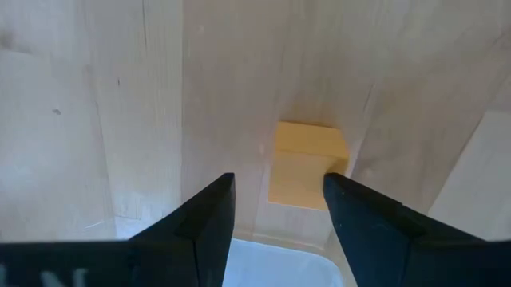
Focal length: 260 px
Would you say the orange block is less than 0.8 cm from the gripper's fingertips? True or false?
False
